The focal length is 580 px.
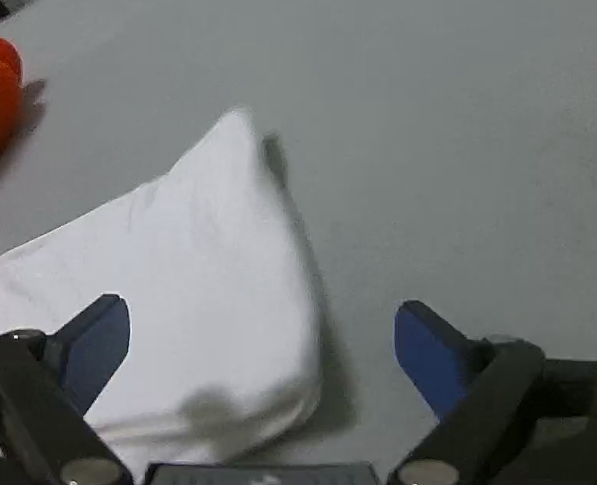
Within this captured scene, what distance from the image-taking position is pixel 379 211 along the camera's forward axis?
20.9 cm

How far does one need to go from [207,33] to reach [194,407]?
0.324 m

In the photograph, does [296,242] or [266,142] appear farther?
[266,142]

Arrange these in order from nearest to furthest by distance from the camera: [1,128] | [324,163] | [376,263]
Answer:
[376,263]
[324,163]
[1,128]

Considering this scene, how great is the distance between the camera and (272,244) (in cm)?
21.9

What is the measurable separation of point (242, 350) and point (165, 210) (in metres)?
0.102

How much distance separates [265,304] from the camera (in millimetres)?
200

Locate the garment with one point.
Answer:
(195, 266)

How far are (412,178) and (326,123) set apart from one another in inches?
2.61

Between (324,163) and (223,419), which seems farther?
(324,163)

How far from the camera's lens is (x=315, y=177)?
0.782 feet

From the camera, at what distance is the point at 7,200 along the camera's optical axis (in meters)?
0.384

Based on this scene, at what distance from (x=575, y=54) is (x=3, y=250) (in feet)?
1.115

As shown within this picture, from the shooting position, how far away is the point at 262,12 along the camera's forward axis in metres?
0.398

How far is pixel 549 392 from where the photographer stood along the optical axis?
0.080 meters

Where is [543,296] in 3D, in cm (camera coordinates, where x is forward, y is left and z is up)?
(15.4, -7.1, -1.7)

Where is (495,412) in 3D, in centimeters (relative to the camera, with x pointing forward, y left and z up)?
(7.2, -2.7, -2.3)

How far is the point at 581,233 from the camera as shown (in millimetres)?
160
